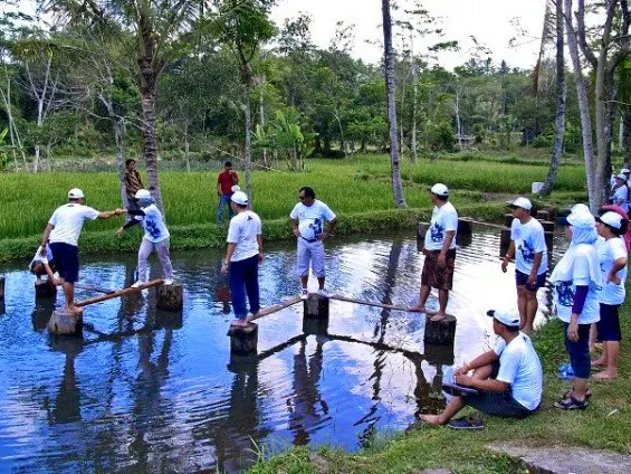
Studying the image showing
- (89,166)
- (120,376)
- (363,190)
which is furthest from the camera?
(89,166)

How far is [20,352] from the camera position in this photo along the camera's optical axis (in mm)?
7118

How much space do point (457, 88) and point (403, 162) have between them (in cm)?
2160

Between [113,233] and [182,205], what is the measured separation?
8.63ft

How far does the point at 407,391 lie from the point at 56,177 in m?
16.7

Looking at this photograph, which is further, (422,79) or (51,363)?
(422,79)

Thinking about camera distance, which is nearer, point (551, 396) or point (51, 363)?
point (551, 396)

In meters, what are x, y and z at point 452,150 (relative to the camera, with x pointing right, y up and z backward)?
(8.92, 5.62, -42.75)

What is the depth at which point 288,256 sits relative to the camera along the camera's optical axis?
41.2ft

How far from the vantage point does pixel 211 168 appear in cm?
3191

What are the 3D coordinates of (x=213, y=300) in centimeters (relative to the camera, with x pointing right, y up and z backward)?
(-144, -90, -938)

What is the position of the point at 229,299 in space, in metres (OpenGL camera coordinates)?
(-1.23, -0.89, -9.44)

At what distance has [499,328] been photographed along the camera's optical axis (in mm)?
4865

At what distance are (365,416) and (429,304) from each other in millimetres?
3702

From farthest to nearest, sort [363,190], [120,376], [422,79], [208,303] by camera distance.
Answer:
[422,79] → [363,190] → [208,303] → [120,376]

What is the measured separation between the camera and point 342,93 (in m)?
39.1

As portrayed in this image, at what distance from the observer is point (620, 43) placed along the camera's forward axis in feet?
35.5

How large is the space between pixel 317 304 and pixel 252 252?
1607 mm

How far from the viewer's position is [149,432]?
212 inches

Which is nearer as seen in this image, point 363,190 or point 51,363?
point 51,363

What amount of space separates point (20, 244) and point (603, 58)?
9707 mm

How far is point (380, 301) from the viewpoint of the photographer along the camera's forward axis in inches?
374

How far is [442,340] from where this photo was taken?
7524mm
